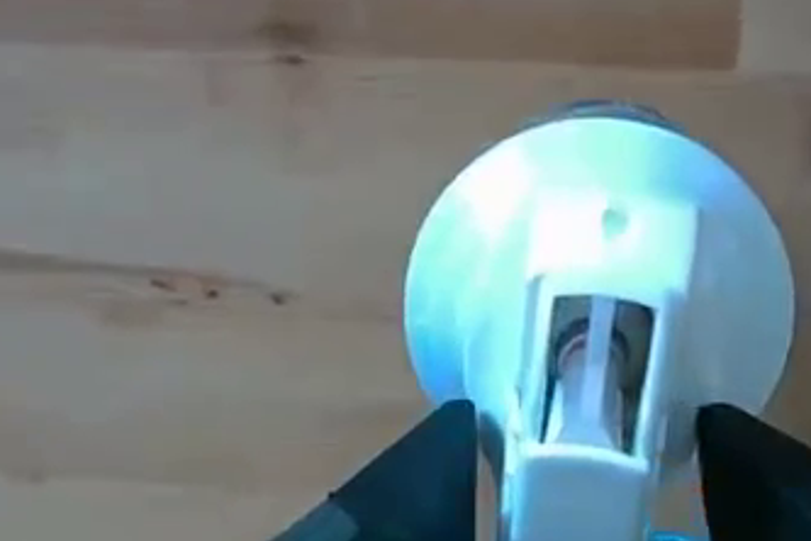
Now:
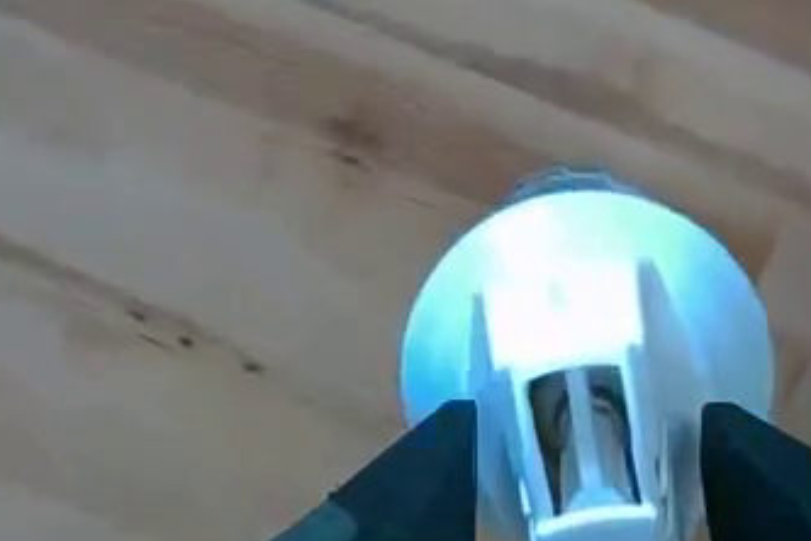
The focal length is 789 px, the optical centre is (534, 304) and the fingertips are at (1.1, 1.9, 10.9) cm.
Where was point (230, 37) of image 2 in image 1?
out of view
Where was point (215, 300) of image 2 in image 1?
[218, 251]
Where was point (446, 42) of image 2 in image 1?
out of view
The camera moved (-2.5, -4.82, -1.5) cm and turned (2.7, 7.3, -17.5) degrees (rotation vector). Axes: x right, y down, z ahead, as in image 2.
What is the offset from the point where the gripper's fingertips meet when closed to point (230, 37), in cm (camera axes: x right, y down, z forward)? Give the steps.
Match in image 1: out of view, so can't triangulate
Depth ≈ 27.9 cm
Right of the camera = (x − centre x) × depth / focal length = (230 − 534) × 27.9 / 789 = -10.7 cm
Down from the camera = (y − centre y) × depth / focal length = (37 − 304) × 27.9 / 789 = -9.4 cm
Offset = (right, down, depth) − fingertips = (-10.7, -9.4, 27.9) − (1.1, 1.9, 10.9) = (-11.8, -11.3, 17.0) cm
If I closed now, would that point be between the fingertips? no
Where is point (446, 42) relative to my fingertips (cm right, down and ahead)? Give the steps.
Match in image 1: out of view, so can't triangulate
Depth ≈ 27.4 cm
Right of the camera = (x − centre x) × depth / focal length = (446 − 534) × 27.4 / 789 = -3.1 cm
Down from the camera = (y − centre y) × depth / focal length = (42 − 304) × 27.4 / 789 = -9.1 cm
Offset = (right, down, depth) − fingertips = (-3.1, -9.1, 27.4) − (1.1, 1.9, 10.9) = (-4.2, -11.0, 16.5) cm
If I closed now, would that point be between the fingertips? no
